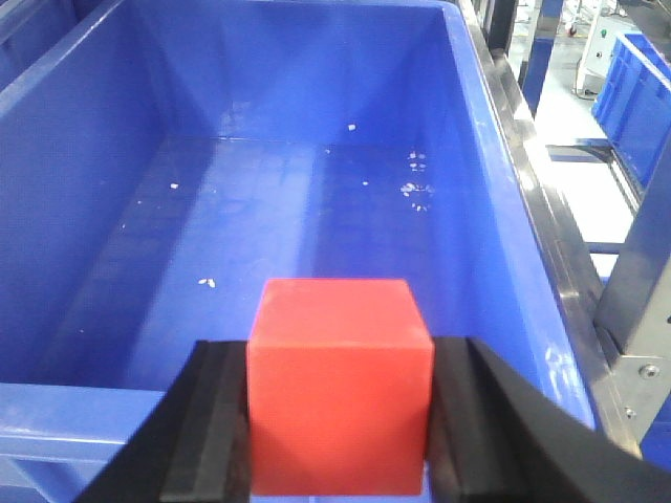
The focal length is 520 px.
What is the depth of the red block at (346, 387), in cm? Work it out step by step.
True span ≈ 3.4 cm
Opposite edges: (246, 387), (431, 387)
Span in the image = 431 - 246 = 185 px
Distance from the camera = focal length * true span / span in the image = 520 * 3.4 / 185 = 9.6 cm
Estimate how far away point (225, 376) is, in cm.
9.5
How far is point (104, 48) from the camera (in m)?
0.482
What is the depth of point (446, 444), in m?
0.084
